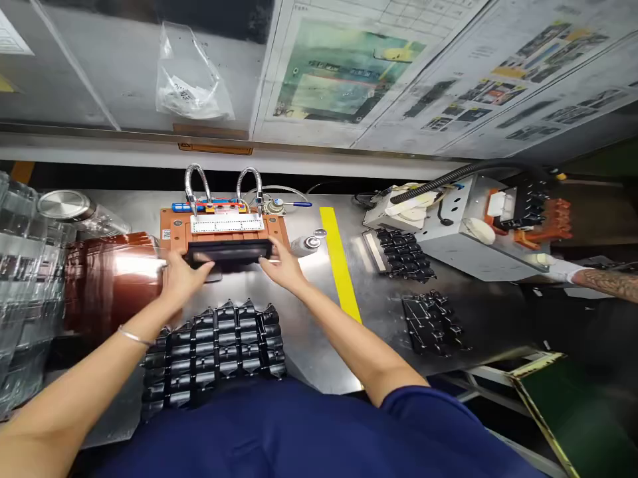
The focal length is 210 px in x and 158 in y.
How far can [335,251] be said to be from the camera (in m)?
0.658

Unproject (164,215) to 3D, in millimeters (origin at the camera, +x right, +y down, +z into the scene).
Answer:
(-394, -81, 460)

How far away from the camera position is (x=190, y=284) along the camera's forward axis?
309 millimetres

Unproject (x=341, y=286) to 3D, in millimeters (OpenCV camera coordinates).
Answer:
(57, 179, 629)

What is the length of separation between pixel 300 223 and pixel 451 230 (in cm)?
40.8

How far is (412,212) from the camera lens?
2.265 feet

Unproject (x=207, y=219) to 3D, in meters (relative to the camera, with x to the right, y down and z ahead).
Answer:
(-0.255, -0.060, 0.435)

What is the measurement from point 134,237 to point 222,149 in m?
0.354

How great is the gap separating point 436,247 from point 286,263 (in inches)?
21.06

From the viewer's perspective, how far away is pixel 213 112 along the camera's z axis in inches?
10.40

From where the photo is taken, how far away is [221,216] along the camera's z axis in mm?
454

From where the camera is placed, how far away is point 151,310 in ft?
0.875

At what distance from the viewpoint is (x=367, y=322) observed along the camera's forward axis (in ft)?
2.070

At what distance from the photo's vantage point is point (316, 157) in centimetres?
52.5

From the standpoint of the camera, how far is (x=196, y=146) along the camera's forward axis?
368 millimetres

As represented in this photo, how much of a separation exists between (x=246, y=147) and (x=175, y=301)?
404mm
